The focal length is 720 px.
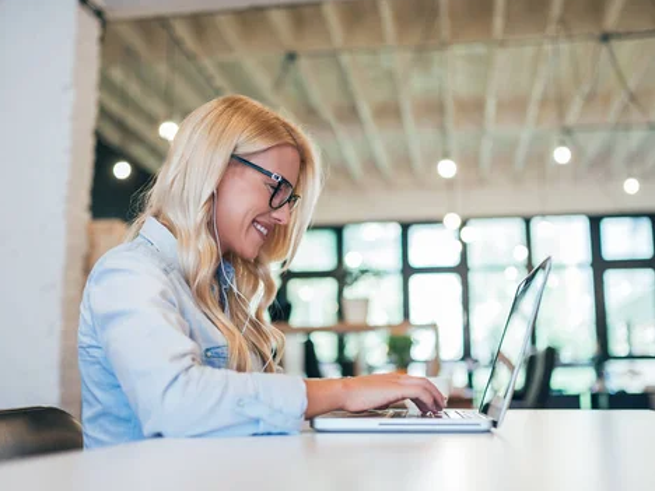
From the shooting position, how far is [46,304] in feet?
10.7

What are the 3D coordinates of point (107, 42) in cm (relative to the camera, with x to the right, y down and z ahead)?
(-177, -163, 583)

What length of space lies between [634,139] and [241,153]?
8.79 metres

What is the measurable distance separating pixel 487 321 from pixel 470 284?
597mm

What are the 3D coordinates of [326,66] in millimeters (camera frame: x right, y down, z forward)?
(-7, -1707, 6916)

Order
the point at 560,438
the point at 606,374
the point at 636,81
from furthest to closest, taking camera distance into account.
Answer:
the point at 606,374 → the point at 636,81 → the point at 560,438

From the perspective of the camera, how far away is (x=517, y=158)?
963 cm

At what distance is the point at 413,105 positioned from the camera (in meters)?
8.05

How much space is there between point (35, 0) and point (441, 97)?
16.8 ft

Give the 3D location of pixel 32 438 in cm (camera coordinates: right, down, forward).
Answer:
(-44, 29, 108)

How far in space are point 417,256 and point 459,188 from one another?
1.21 metres

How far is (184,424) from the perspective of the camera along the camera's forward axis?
3.24 ft

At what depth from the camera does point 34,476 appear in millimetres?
560

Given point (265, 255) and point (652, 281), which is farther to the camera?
point (652, 281)

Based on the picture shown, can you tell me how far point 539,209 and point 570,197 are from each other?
462 mm

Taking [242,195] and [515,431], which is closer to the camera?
[515,431]

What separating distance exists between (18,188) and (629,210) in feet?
30.2

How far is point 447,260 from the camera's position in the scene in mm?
10927

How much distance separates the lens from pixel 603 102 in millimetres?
7910

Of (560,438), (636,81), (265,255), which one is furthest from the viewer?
(636,81)

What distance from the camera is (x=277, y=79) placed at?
23.3 feet

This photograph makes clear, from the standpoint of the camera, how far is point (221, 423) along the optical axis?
3.27 ft

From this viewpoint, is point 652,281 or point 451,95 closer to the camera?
point 451,95
